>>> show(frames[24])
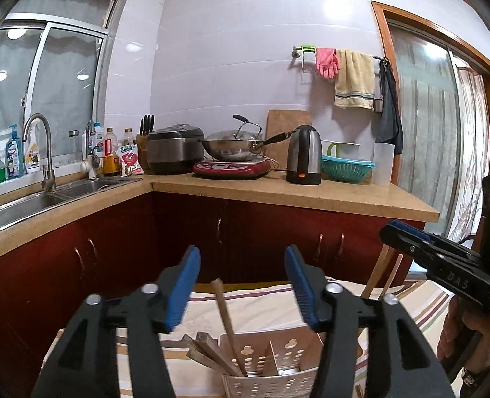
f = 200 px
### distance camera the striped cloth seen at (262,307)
About 41.3 cm

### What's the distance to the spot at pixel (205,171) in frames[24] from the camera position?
About 82.5 cm

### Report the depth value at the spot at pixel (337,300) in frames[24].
About 6.6 cm

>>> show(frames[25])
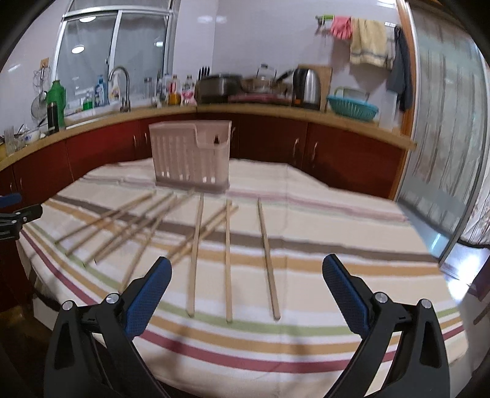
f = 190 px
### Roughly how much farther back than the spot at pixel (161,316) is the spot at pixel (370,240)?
About 11.9 cm

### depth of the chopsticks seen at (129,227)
About 28.0 cm

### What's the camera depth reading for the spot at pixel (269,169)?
About 57.7 cm

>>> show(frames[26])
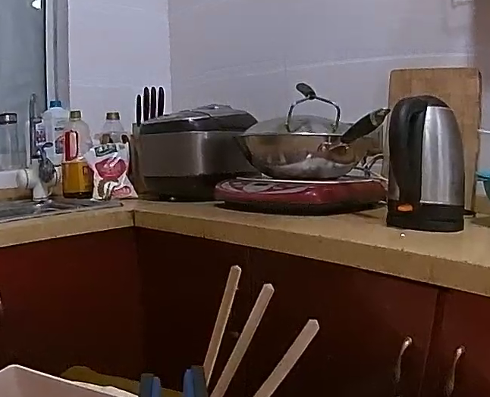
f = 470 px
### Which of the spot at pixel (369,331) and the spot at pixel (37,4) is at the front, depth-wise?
The spot at pixel (369,331)

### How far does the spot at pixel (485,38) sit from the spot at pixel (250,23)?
About 79.8 cm

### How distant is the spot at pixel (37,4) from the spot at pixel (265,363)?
About 158.4 cm

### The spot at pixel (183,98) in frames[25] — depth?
About 115.2 cm

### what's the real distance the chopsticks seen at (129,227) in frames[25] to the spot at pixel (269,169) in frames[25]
About 43.4 cm

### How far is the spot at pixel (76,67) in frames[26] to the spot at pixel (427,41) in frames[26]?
About 114.9 cm

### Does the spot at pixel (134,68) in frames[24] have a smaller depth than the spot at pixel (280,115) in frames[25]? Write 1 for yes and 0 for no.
0

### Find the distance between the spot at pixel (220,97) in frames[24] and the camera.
About 117.6 cm

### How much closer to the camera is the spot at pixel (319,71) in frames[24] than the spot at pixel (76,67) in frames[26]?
71.0 cm

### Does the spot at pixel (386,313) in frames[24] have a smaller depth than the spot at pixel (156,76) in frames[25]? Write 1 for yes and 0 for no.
1

